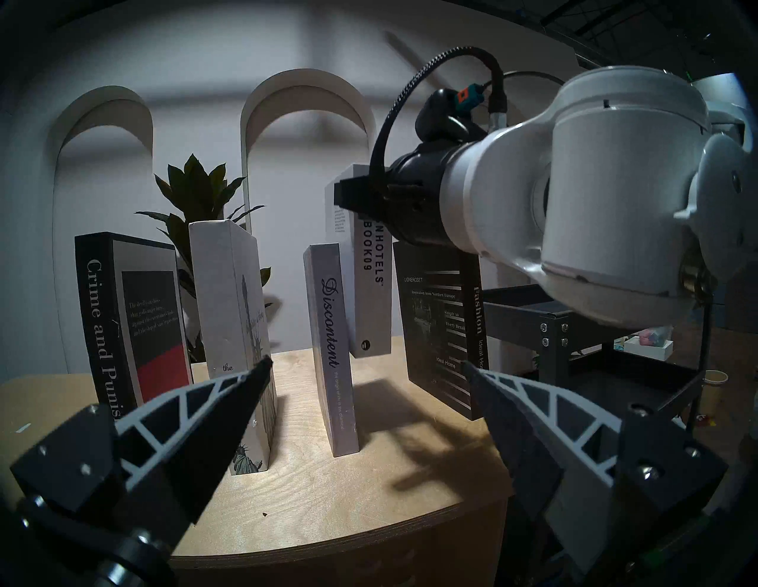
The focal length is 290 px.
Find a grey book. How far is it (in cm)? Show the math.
Location: (322, 257)
Opposite edges: (320, 244), (341, 455)
Apparent size = sqrt((341 - 320)^2 + (455 - 244)^2) = 212 px
True size ≈ 23.8 cm
Distance from the camera = focal length * true size / apparent size = 290 * 23.8 / 212 = 32.6 cm
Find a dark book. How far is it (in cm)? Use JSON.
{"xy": [438, 280], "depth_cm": 39.1}
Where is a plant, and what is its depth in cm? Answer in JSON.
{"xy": [198, 192], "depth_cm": 119.1}
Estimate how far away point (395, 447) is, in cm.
32.7
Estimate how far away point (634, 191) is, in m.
0.083
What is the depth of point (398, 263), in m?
0.488
